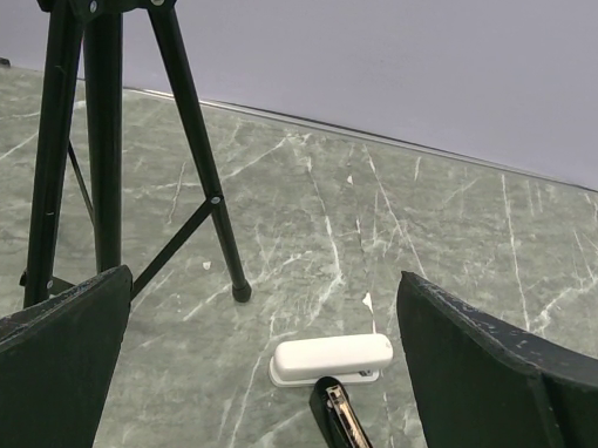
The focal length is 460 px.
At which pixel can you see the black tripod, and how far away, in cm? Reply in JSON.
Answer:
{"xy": [101, 117], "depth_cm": 24.7}

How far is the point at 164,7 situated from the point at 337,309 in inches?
13.65

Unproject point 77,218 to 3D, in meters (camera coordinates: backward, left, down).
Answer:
(-0.467, 0.230, -0.006)

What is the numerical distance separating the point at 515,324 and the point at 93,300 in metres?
0.530

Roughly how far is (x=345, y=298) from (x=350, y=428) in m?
0.152

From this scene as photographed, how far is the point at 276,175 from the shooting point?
0.598 meters

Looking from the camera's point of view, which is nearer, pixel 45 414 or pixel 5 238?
pixel 45 414

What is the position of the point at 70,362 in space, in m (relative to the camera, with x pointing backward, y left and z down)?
(-0.106, 0.054, 0.033)

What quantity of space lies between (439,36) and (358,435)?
519mm

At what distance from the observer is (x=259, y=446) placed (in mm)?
369

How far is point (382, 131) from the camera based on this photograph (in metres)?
0.743

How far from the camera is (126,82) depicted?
2.132ft

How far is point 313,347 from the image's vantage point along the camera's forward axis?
0.395m

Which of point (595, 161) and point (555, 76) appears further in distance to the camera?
point (595, 161)

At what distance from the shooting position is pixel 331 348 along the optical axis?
397mm

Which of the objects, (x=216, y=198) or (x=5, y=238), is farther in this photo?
(x=5, y=238)

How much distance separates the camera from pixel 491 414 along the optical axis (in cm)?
8.4

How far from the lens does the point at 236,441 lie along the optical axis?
14.39 inches
